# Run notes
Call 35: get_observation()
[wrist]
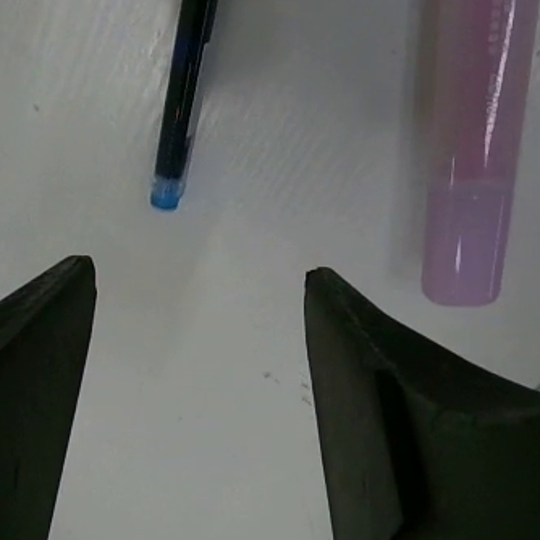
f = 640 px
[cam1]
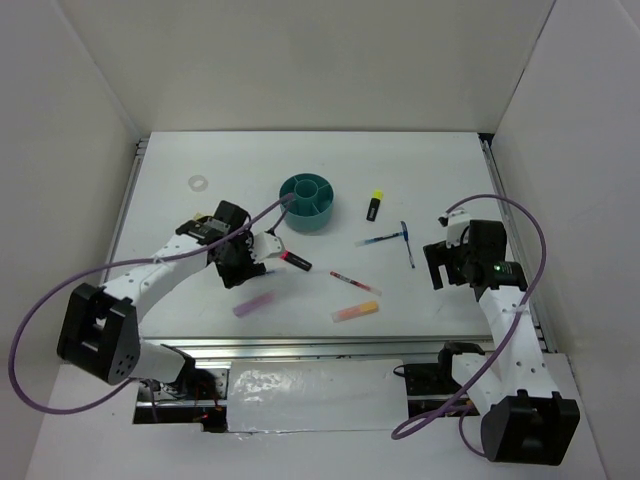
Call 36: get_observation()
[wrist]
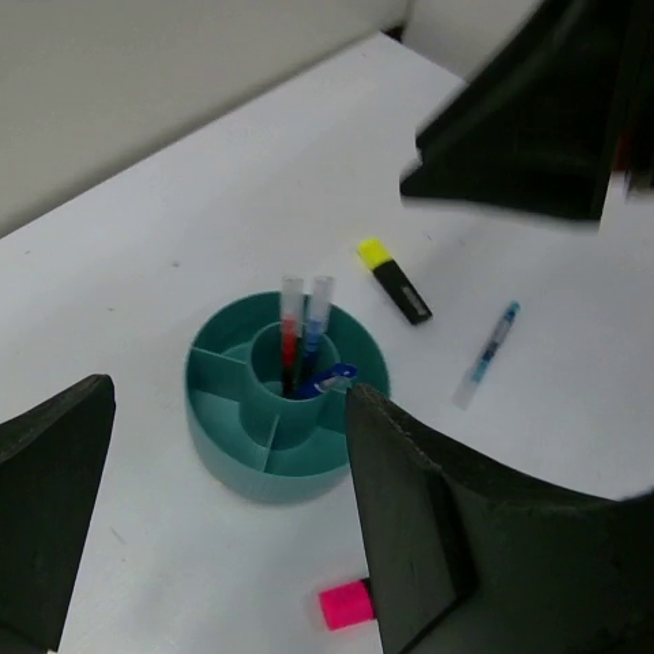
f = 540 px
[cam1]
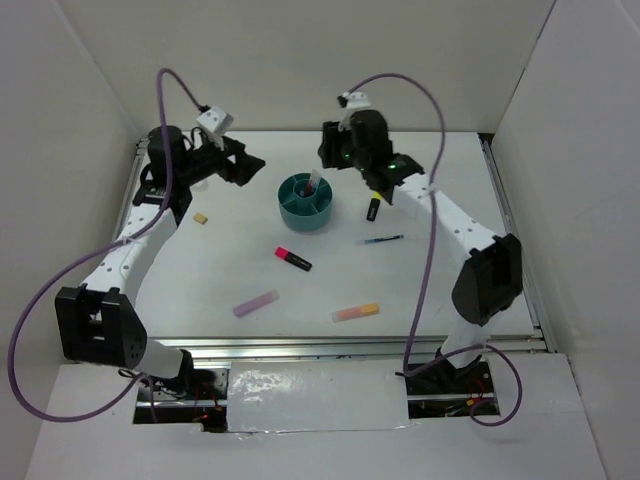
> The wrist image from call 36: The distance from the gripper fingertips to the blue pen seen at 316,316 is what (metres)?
Approximately 0.219 meters.
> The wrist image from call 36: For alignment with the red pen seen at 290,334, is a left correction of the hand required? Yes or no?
No.
